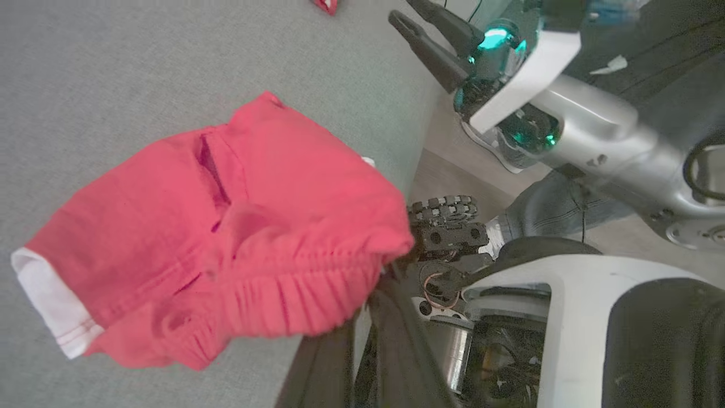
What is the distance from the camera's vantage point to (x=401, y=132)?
0.371m

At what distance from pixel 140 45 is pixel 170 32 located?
35 mm

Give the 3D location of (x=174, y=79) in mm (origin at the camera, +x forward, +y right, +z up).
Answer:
(280, -198, 146)

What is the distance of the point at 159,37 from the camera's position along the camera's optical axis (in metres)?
0.288

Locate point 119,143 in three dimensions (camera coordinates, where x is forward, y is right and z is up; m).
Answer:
(0.250, -0.230, 0.070)

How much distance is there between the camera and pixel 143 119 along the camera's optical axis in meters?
0.261

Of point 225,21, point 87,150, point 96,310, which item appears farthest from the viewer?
point 225,21

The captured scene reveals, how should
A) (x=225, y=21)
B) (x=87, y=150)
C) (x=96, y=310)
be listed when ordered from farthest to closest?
(x=225, y=21)
(x=87, y=150)
(x=96, y=310)

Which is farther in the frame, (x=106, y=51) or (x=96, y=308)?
(x=106, y=51)

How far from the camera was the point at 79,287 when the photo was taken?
7.51 inches

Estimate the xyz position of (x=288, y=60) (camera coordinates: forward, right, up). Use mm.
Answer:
(328, -92, 190)

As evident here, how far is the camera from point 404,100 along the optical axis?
381mm

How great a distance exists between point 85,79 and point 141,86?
5.3 cm

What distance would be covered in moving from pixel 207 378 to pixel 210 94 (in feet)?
0.905

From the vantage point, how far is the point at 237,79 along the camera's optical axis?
301 millimetres

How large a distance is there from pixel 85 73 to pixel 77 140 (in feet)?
0.252

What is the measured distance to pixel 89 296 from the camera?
19.3cm

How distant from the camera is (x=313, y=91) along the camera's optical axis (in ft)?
1.083

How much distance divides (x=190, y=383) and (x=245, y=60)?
331 millimetres

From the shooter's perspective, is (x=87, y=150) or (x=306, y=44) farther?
(x=306, y=44)

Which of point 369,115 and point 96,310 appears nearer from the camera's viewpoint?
point 96,310

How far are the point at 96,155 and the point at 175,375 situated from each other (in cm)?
21.0

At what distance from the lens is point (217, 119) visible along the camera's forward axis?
28.1cm
